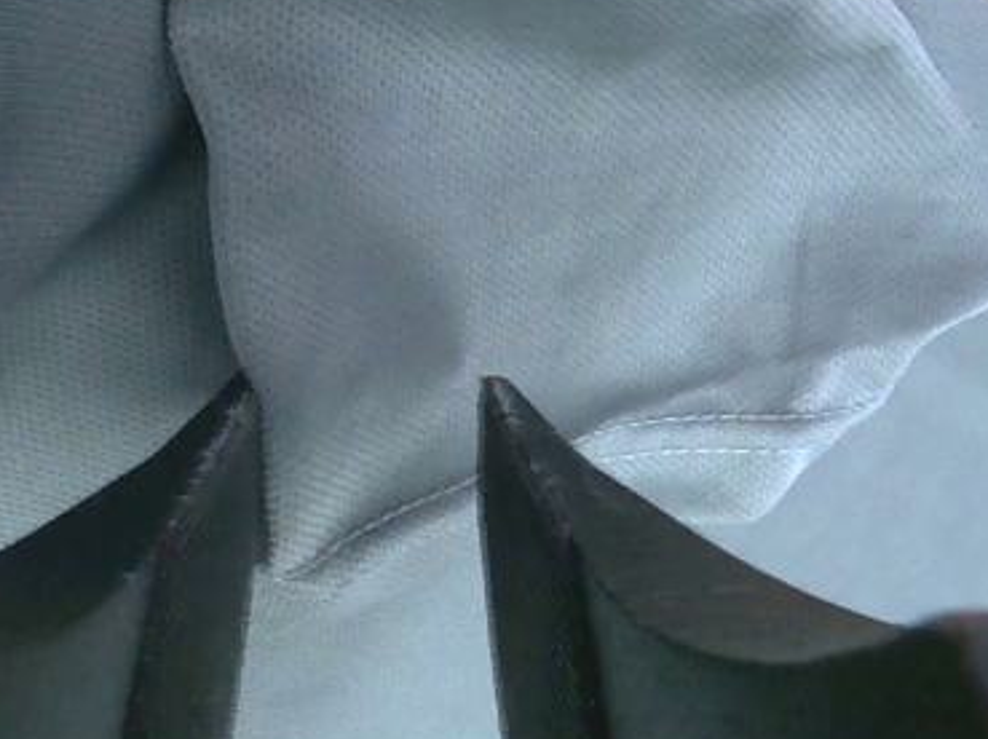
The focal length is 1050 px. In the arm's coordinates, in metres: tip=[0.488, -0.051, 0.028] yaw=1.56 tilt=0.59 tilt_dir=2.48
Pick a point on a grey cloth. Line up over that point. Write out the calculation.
Grey cloth: at (70, 20)
Spot straight below the gripper: (363, 403)
Gap right in the picture ≈ -0.037 m
Gap up in the picture ≈ 0.059 m
Picture right, in the arm's axes = (cos(yaw), sin(yaw)) = (cos(1.56), sin(1.56)) = (0.011, 1.000)
Picture up, in the arm's axes = (-sin(yaw), cos(yaw)) = (-1.000, 0.011)
Move = gap right × picture right + gap up × picture up = -0.037 × (0.011, 1.000) + 0.059 × (-1.000, 0.011) = (-0.059, -0.036) m
Goal = tip + move = (0.488, -0.051) + (-0.059, -0.036) = (0.429, -0.087) m
Distance to move = √((-0.059)² + (-0.036)²) = 0.069 m
Lined up before the move (within 0.02 m)? 0.069 ≥ 0.02, so no
